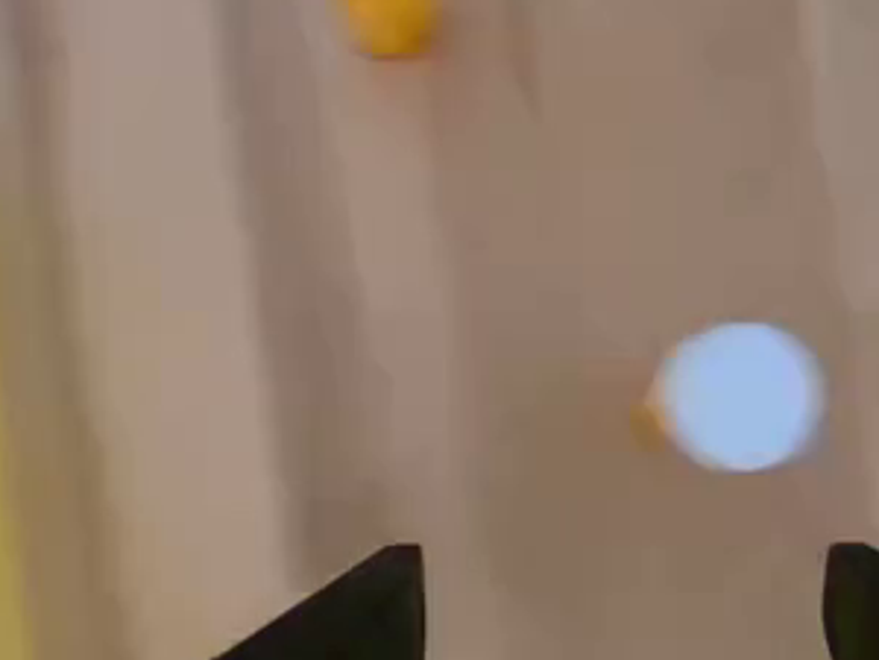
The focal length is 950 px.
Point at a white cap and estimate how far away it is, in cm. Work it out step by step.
Position in the image: (742, 376)
Edges: (657, 397), (821, 397)
Span in pixels = 821 - 657 = 164 px
Physical span: about 2.9 cm
Depth = focal length * physical span / span in pixels = 950 * 2.9 / 164 = 16.8 cm
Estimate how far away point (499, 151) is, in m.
0.224
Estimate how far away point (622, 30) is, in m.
0.225
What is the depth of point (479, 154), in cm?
22.4
